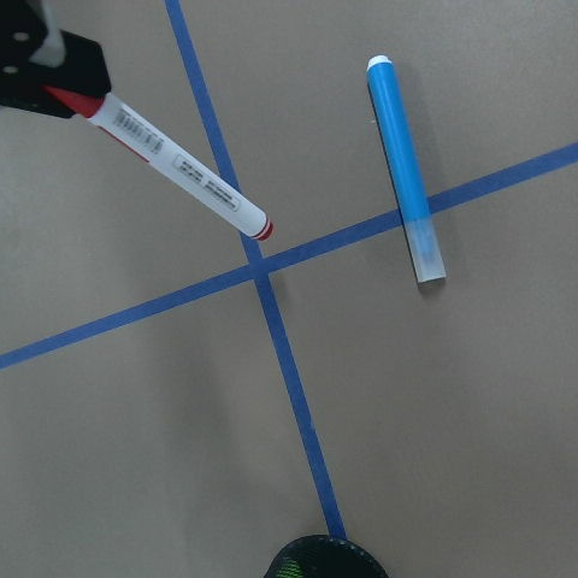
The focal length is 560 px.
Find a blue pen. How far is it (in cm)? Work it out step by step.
Pixel: (382, 75)
Edges: (376, 57), (432, 279)
Size in the image = √((432 − 376)² + (279 − 57)²) = 229 px
Real size ≈ 13.1 cm
Distance from the camera = focal length × real size ÷ size in the image = 560 × 13.1 ÷ 229 = 32.0 cm
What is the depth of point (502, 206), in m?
0.306
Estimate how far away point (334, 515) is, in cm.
33.4
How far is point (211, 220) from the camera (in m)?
0.365
